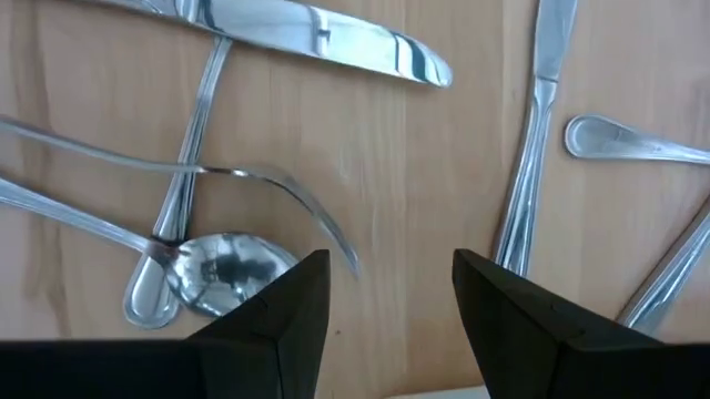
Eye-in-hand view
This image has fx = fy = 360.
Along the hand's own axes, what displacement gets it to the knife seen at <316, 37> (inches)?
Move 1.0 in left, 2.7 in up and 2.4 in forward.

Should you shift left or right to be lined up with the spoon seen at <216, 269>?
Left, I think.

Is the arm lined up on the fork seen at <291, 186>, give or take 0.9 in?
no

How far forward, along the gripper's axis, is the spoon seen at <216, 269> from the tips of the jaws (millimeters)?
About 27 mm, forward only.

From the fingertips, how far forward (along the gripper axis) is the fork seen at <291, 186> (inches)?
Around 1.9 in to go.

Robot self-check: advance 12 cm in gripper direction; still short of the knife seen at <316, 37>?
no

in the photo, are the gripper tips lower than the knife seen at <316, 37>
Yes.

